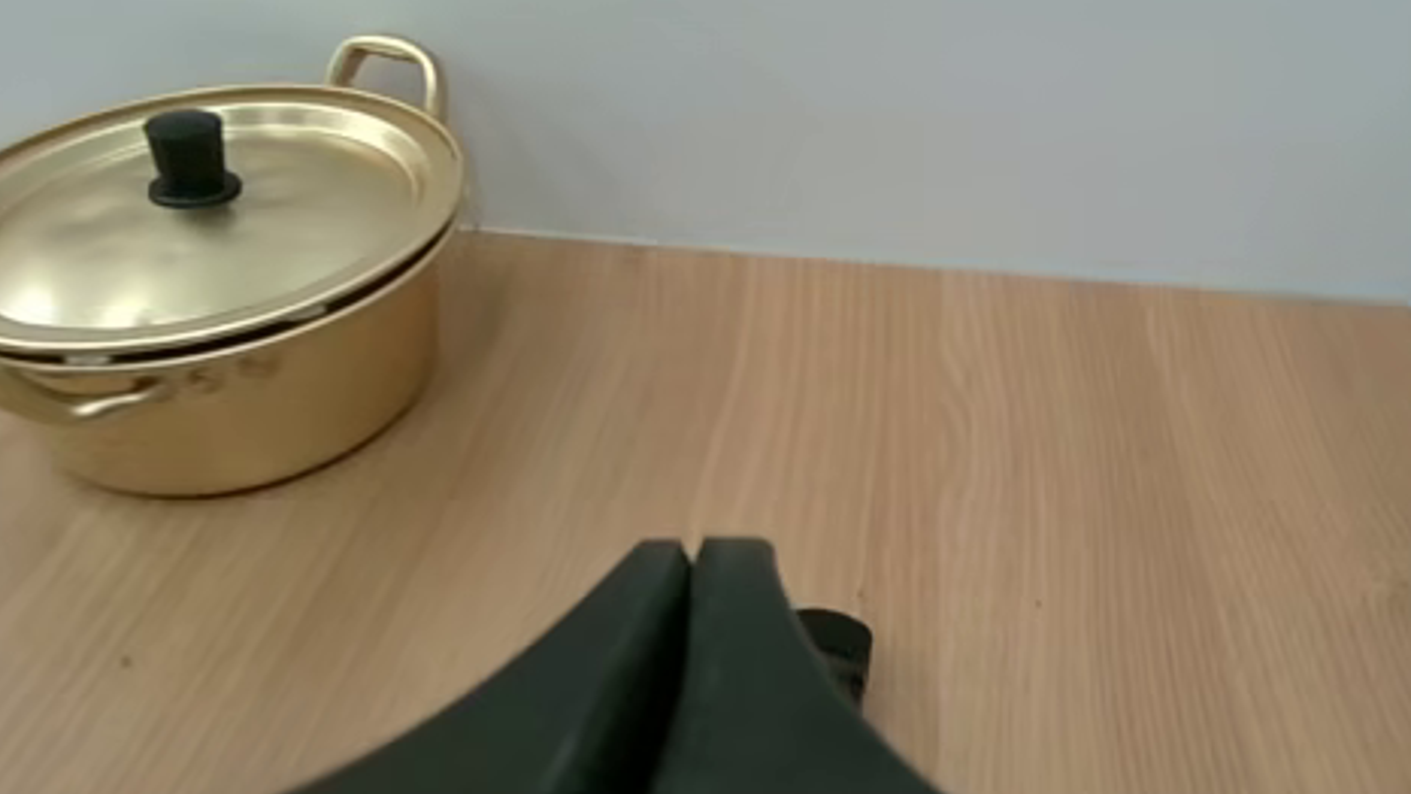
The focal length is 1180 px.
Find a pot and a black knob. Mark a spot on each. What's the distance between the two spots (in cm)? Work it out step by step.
Pot: pixel (183, 280), depth ≈ 34.0 cm
Black knob: pixel (183, 137), depth ≈ 36.2 cm
Gap in the image plane ≈ 4.6 cm
Depth gap = 36.2 - 34.0 = 2.2 cm
Total distance = √(gap in the image plane² + depth gap²) = √(4.6² + 2.2²) = 5.1 cm
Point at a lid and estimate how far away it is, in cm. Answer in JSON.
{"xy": [192, 219], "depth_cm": 36.6}
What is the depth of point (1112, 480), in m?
0.397
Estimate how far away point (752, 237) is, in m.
0.505
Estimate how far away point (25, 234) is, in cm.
36.3
